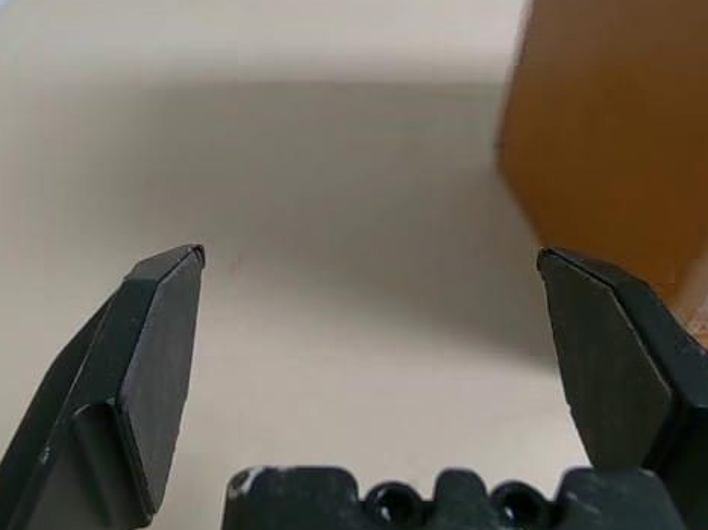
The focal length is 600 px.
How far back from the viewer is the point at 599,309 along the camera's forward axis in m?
0.088

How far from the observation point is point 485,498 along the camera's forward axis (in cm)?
6.3

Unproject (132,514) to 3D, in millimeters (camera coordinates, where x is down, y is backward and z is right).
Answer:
(31, -74, -28)

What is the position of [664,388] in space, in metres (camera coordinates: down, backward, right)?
(0.014, -0.071, 0.036)

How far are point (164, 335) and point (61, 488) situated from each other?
0.025 metres

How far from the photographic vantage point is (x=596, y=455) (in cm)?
8.7

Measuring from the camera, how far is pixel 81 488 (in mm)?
65

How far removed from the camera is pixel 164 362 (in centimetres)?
8.2

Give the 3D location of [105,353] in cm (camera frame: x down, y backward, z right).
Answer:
(1.1, -7.1, -3.0)

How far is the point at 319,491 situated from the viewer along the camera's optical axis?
0.063m

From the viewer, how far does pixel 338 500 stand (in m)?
0.062

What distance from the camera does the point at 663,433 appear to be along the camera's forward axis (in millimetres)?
72

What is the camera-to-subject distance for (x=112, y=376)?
68 millimetres
